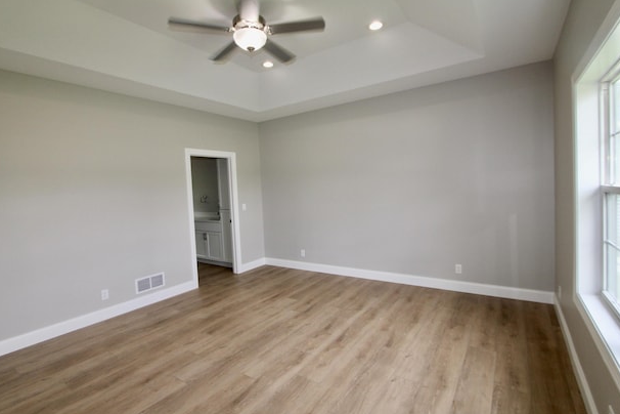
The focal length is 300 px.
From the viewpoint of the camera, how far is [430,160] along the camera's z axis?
13.4 feet

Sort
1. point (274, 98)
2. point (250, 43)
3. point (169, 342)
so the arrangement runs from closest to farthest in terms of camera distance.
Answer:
point (250, 43)
point (169, 342)
point (274, 98)

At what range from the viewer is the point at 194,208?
662 cm

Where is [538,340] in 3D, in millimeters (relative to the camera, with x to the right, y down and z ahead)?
(2053, 1202, 2713)

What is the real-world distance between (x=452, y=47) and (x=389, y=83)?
0.78 metres

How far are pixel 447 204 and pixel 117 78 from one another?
4.15 metres

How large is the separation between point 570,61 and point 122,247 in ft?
15.8

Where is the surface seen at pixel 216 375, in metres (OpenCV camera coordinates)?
(-0.76, 1.37, 2.42)

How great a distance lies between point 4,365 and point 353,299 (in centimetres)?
355

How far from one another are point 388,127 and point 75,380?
4.43 metres

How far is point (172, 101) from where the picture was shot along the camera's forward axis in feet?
13.5

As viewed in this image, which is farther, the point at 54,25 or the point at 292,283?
the point at 292,283

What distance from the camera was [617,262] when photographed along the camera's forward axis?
1.89m

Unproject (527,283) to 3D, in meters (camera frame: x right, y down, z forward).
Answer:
(2.56, 0.90, 3.56)

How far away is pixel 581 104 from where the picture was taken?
2121 mm

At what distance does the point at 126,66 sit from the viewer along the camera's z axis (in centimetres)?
316

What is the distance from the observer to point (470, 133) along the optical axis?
379 centimetres

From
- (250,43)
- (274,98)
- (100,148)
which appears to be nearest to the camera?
(250,43)

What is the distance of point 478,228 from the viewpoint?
12.4 feet

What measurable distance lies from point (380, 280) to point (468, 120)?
251cm

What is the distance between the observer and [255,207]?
5.69m

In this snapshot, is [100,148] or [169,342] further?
[100,148]

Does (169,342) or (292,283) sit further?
(292,283)
